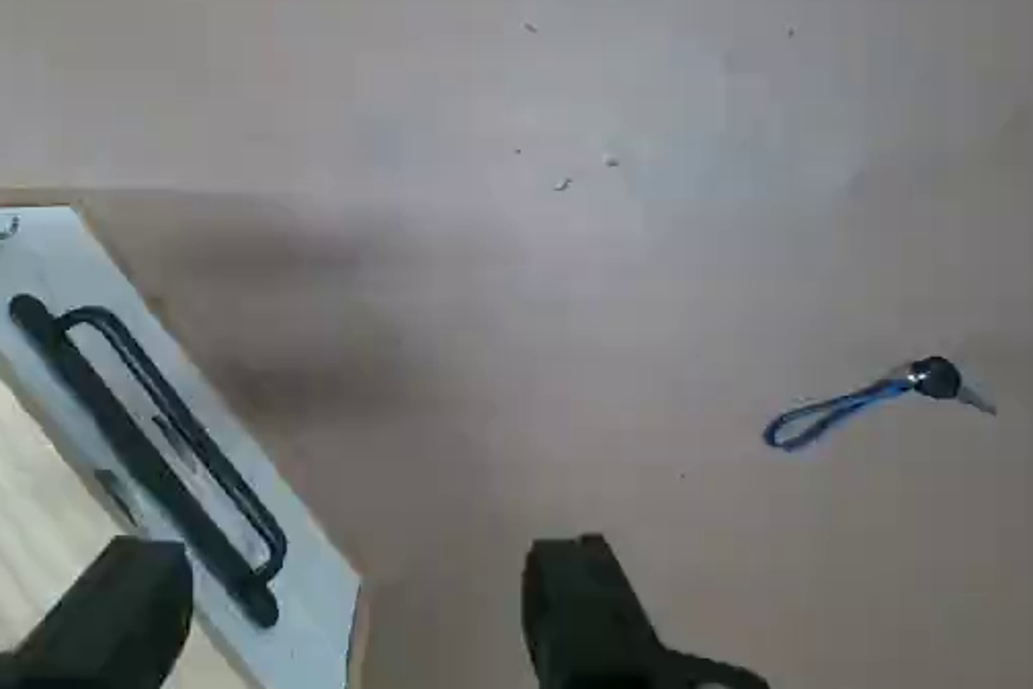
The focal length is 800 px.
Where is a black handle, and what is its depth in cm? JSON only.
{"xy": [249, 583], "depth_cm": 39.8}
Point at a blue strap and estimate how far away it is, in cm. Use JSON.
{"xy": [831, 411], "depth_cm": 54.5}
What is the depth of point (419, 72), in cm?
51.6
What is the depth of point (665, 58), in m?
0.512
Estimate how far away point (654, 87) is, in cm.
51.4
